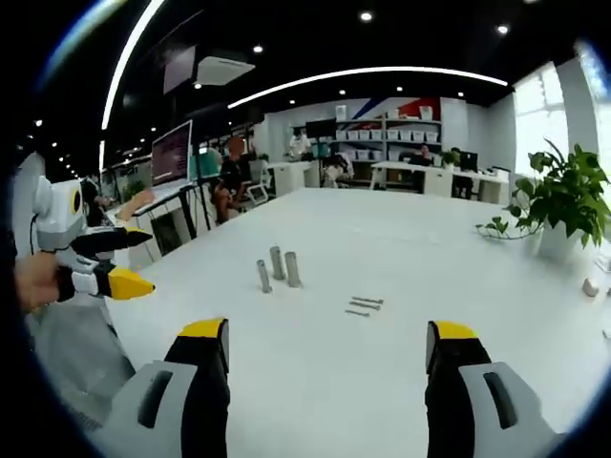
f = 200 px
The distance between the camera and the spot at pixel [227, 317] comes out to 0.29 m.
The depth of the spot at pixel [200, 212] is 1.89 m.
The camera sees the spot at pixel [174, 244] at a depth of 1.93 m.
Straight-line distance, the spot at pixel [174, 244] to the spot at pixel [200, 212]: 0.56 m.
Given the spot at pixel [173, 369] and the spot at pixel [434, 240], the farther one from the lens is the spot at pixel [434, 240].
